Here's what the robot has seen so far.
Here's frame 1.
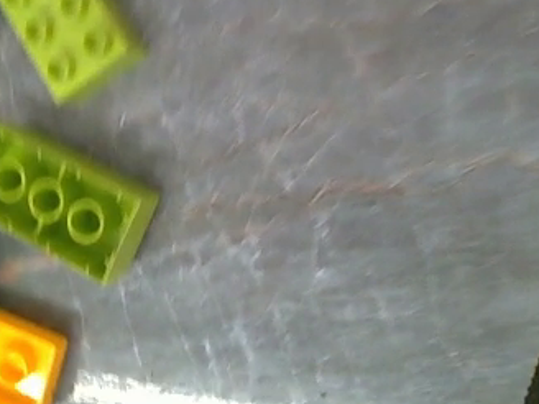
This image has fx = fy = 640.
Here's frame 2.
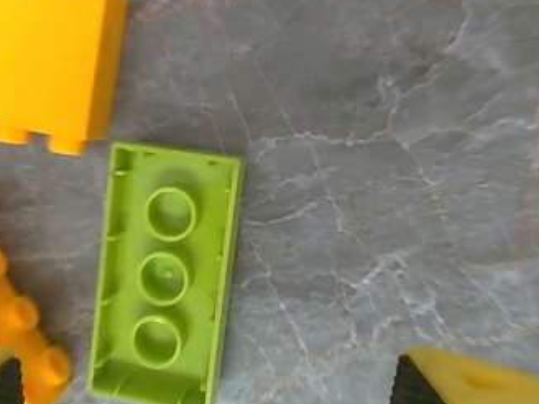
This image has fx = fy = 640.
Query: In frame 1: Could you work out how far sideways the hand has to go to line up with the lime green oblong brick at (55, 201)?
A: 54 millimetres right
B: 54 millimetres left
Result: B
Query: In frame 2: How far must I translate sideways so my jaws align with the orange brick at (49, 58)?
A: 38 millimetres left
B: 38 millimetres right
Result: A
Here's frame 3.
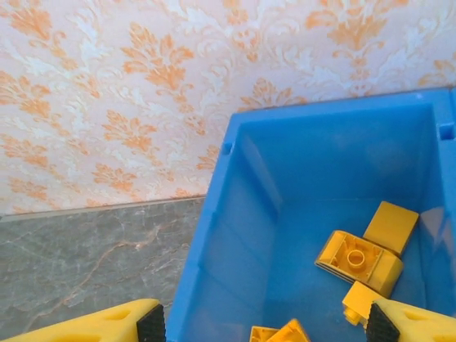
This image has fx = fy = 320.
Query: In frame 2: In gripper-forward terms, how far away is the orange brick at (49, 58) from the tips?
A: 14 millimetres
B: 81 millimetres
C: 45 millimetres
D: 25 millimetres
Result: B
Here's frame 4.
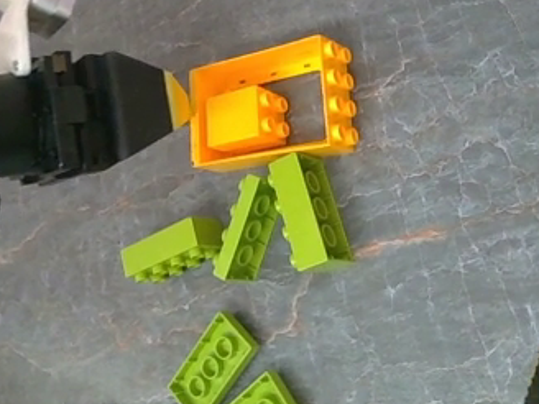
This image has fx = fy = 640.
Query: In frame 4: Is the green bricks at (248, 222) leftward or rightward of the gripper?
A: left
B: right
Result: B
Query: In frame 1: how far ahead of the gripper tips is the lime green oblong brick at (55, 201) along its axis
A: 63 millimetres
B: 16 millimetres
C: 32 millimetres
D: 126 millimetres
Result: D
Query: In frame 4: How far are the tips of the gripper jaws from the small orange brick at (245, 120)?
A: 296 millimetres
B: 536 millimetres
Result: A
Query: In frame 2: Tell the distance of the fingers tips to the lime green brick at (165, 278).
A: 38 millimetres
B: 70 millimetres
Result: B
